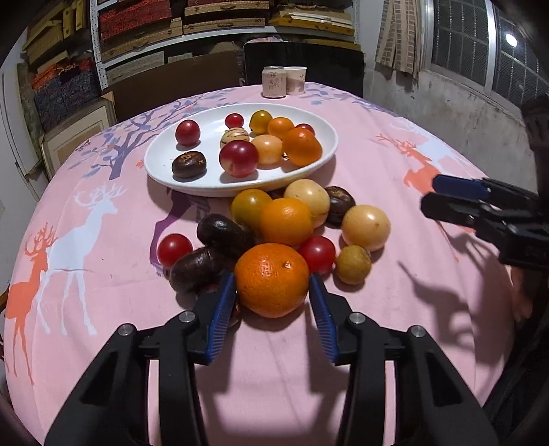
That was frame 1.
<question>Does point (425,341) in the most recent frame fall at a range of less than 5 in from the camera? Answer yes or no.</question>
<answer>yes</answer>
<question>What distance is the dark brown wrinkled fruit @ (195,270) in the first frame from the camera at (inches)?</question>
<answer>4.8 in.</answer>
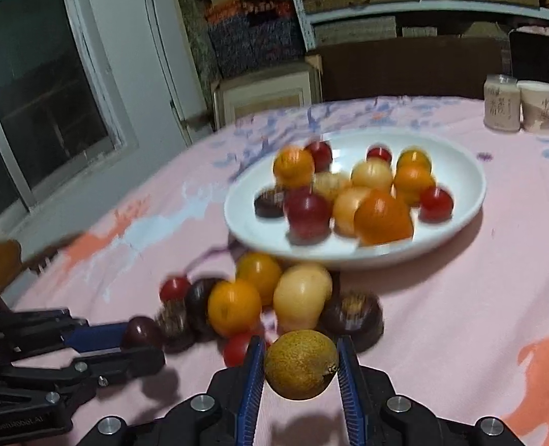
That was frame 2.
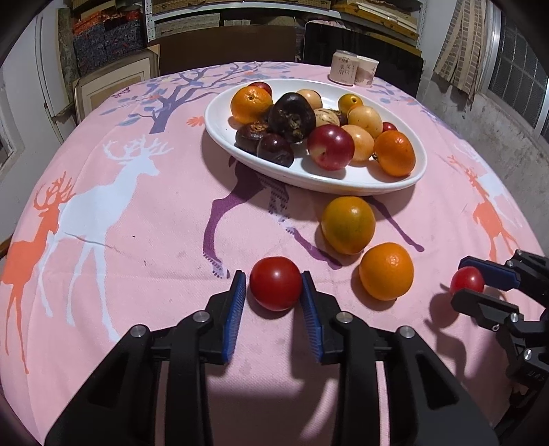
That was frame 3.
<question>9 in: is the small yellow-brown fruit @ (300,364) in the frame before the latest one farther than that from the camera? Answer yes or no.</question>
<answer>no</answer>
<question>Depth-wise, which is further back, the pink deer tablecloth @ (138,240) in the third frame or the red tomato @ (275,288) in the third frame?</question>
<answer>The pink deer tablecloth, I'd say.</answer>
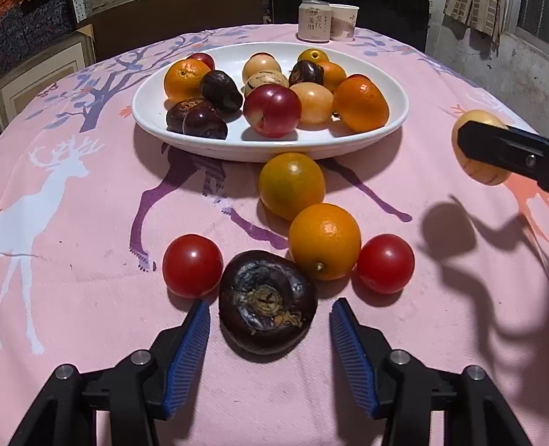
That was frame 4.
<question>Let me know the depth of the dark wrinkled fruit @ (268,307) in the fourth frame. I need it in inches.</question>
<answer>4.2 in, roughly.</answer>
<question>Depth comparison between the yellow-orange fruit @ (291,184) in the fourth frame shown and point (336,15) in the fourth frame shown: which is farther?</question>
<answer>Point (336,15) in the fourth frame shown is more distant.</answer>
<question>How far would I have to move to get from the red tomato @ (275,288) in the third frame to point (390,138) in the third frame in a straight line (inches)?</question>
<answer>They're about 6.4 in apart.</answer>
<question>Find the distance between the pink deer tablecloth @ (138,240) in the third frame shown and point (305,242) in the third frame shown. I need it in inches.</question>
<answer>About 4.9 in apart.</answer>
